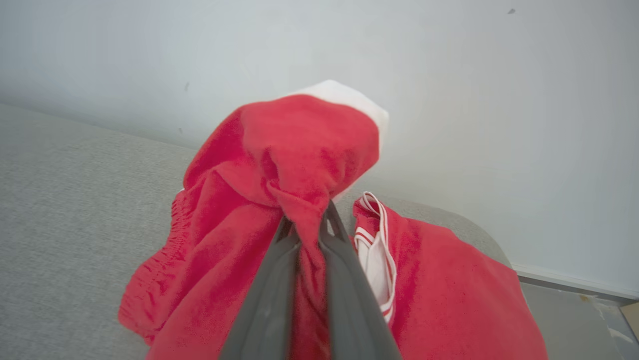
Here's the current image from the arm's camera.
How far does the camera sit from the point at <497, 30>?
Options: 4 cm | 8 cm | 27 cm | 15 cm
27 cm

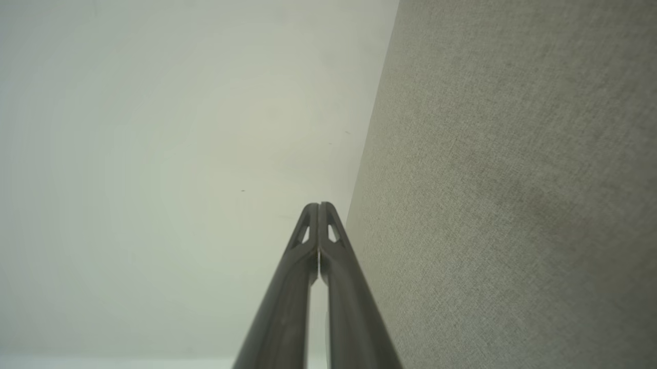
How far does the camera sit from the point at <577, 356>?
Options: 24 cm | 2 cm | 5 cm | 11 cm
11 cm

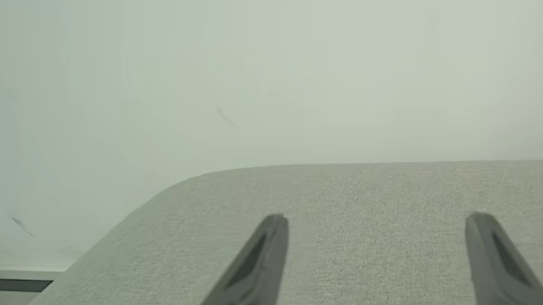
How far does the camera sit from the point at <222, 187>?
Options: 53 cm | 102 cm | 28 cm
53 cm

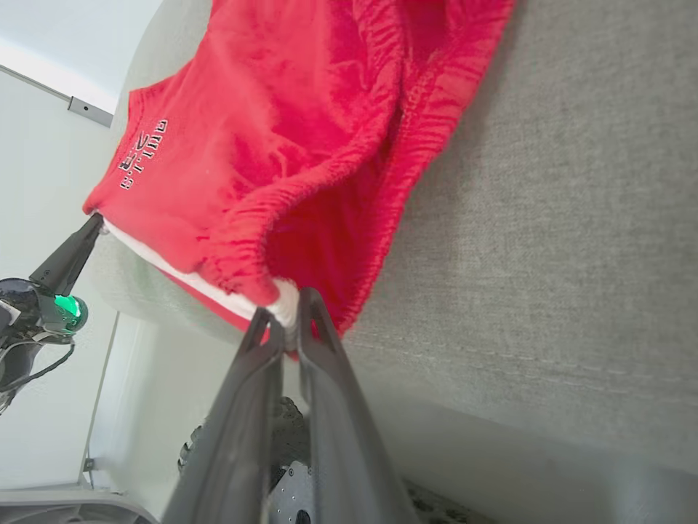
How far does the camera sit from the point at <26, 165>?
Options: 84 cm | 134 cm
84 cm

